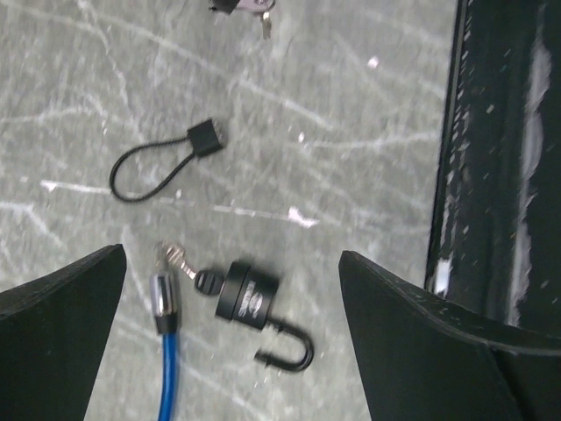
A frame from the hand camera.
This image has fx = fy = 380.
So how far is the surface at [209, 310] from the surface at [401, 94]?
About 29.1 cm.
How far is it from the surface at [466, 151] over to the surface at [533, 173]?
About 5.8 cm.
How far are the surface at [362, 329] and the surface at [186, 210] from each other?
About 30.6 cm.
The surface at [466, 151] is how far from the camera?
About 37.4 cm.
